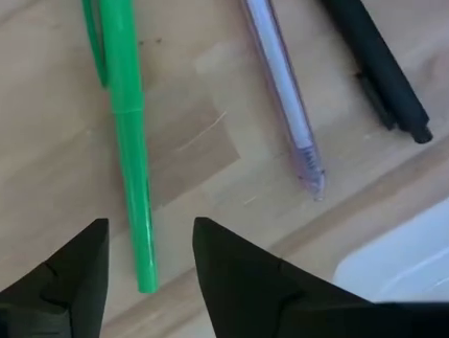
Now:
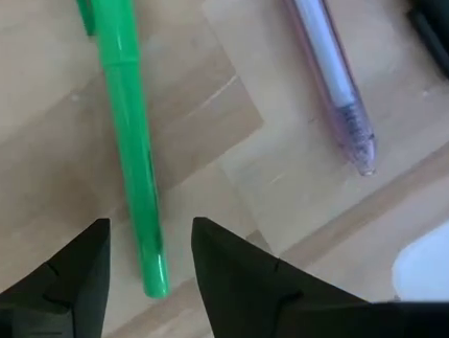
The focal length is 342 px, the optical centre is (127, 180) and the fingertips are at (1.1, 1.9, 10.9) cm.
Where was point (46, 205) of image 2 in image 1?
[60, 218]
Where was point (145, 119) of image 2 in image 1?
[145, 154]
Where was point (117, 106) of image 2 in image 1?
[123, 143]
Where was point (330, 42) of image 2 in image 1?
[293, 96]
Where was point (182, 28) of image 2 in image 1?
[177, 80]
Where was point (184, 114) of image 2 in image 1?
[176, 148]
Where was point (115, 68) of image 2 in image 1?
[122, 116]
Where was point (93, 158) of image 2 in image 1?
[100, 181]
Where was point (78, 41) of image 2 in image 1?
[94, 89]
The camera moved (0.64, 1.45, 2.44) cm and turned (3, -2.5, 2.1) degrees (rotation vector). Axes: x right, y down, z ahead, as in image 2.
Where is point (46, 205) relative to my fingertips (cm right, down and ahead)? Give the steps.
In image 1: (60, 218)
Lens distortion: small
Corrected for the turn = (60, 218) rotated by (-3, 2.5, -2.1) degrees = (77, 238)
Shift in y = 238 - 205 = 33 px
Pixels from centre = 238 - 180 = 58 px
Depth = (focal length · move down - pixels from centre · move ahead) / shift = (342 · 1.45 - 58 · 2.44) / 33 = (495.9 - 141.52) / 33 = 354.38 / 33 = 10.7 cm
Right of the camera = (x - centre x) · depth / focal length = (46 - 127) · 10.7 / 342 = -2.5 cm
Down from the camera = (y - centre y) · depth / focal length = (205 - 180) · 10.7 / 342 = 0.8 cm
From the fingertips = (right, down, depth) - fingertips = (-2.5, 0.8, 10.7) - (1.1, 1.9, 10.9) = (-3.6, -1.1, -0.2) cm
If I closed now, would that point be between the fingertips? maybe
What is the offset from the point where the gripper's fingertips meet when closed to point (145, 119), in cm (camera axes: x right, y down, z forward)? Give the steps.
In image 1: (145, 154)
Lens distortion: small
Corrected for the turn = (145, 154) rotated by (-3, 2.5, -2.1) degrees = (159, 171)
Shift in y = 171 - 119 = 52 px
Pixels from centre = 171 - 180 = -9 px
Depth = (focal length · move down - pixels from centre · move ahead) / shift = (342 · 1.45 - (-9) · 2.44) / 52 = (495.9 - (-21.96)) / 52 = 517.86 / 52 = 10.0 cm
Right of the camera = (x - centre x) · depth / focal length = (145 - 127) · 10.0 / 342 = 0.5 cm
Down from the camera = (y - centre y) · depth / focal length = (119 - 180) · 10.0 / 342 = -1.8 cm
From the fingertips = (right, down, depth) - fingertips = (0.5, -1.8, 10.0) - (1.1, 1.9, 10.9) = (-0.6, -3.7, -0.9) cm
If I closed now, would that point be between the fingertips? no
